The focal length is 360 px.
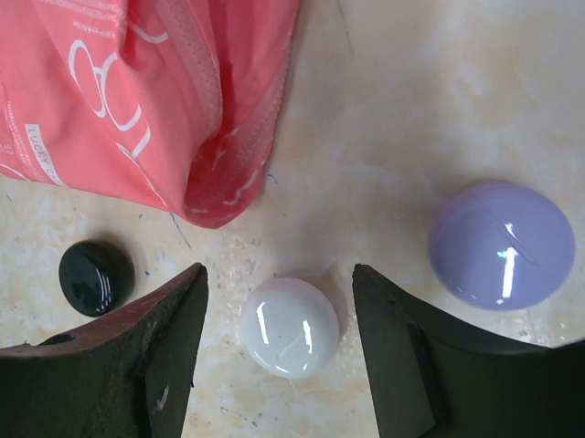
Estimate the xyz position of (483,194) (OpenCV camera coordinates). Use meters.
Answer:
(0.071, -0.010, 0.133)

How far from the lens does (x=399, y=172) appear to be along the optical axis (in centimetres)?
15.7

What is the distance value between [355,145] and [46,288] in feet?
0.794

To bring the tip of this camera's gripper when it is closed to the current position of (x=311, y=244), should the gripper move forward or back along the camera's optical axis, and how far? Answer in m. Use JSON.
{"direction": "forward", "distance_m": 0.028}

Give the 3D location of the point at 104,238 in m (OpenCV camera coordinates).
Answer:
(-0.120, 0.011, 0.228)

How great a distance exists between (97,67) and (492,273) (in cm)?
15.7

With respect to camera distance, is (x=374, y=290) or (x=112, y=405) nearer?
(x=112, y=405)

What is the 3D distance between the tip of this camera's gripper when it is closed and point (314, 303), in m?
0.026

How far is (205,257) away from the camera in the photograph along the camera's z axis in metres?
0.201

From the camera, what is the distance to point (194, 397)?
0.721 ft

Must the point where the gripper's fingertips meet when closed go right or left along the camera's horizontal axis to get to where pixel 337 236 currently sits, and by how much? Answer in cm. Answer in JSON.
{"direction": "right", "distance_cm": 2.5}

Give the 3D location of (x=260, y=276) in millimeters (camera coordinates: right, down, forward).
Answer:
(-17, 29, 190)

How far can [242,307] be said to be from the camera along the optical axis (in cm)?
19.7

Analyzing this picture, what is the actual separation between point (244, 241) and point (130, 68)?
0.332 feet

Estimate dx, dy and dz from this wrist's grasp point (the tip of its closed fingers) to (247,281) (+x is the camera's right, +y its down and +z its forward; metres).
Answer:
(-0.021, 0.012, 0.045)

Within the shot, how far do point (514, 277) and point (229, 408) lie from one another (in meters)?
0.169

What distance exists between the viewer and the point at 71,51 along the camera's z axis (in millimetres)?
120

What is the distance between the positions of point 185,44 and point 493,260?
0.450 feet

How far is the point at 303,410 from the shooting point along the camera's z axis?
0.631 feet

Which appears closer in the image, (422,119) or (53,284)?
(422,119)

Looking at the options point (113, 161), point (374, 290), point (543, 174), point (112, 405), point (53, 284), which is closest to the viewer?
point (112, 405)

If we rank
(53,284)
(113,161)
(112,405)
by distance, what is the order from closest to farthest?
(112,405), (113,161), (53,284)

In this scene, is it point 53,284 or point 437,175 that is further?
point 53,284

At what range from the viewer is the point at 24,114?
0.484ft

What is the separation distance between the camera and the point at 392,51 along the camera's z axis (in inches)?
5.96

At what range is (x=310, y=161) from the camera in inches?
6.75

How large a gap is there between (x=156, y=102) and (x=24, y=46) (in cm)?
6.1
